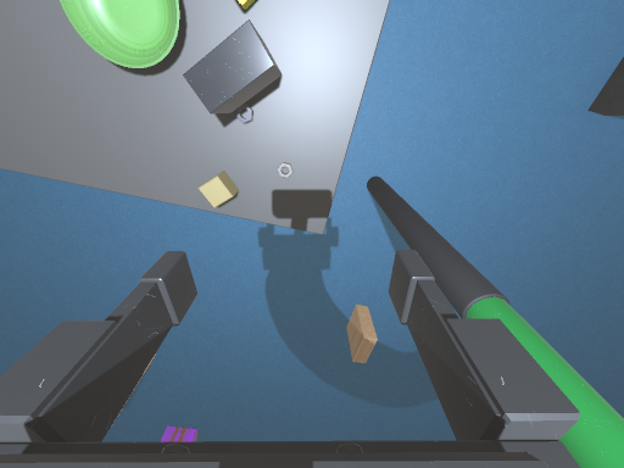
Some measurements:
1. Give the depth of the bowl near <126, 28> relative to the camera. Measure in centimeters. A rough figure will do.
29
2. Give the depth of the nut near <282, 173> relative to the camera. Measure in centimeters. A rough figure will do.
36
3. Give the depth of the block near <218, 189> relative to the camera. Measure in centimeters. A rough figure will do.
34
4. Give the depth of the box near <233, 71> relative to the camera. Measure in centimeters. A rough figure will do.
24
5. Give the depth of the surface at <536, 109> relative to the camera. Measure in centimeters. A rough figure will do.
113
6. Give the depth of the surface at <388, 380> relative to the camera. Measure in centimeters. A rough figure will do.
205
